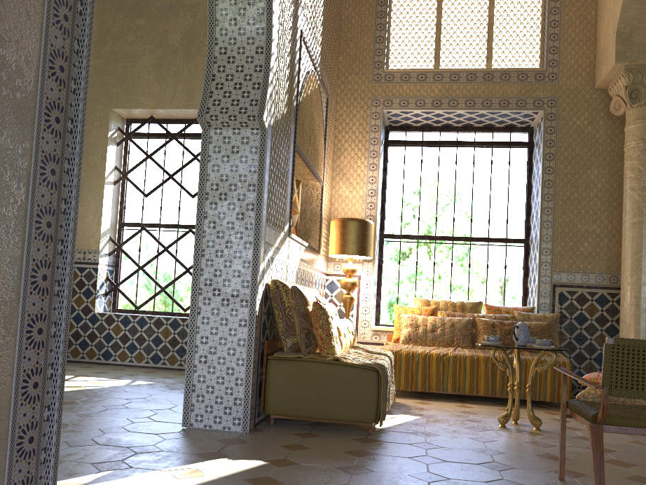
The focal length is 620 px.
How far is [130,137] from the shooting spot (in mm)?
12849

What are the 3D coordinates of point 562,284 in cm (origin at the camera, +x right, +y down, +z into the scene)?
(410, 73, 1062)

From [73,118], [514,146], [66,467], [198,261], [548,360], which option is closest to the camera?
[73,118]

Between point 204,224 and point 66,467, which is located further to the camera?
point 204,224

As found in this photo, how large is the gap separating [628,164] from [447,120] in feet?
10.8

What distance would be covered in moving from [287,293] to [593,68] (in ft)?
24.4

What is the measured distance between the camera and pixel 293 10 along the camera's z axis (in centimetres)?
768

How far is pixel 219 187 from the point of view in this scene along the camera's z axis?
21.2 ft

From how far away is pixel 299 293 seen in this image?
22.2 ft

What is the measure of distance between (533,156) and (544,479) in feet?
26.1

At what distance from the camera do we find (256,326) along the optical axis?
252 inches

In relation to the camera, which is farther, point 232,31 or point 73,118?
point 232,31

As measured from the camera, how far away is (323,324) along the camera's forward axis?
6.65m

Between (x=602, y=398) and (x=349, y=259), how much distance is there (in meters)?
6.28

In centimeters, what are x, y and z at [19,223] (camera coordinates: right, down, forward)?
(-126, -8, 256)

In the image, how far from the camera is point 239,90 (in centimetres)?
648

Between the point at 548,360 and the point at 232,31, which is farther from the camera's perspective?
the point at 548,360

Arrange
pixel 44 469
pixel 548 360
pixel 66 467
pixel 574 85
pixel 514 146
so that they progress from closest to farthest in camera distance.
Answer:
pixel 44 469, pixel 66 467, pixel 548 360, pixel 574 85, pixel 514 146

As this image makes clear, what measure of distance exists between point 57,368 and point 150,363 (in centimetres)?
912

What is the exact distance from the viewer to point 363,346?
8.95 meters

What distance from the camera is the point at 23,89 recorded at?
257 centimetres

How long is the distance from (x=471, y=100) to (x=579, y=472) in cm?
743

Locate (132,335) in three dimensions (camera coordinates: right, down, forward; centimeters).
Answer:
(-361, 176, 1166)
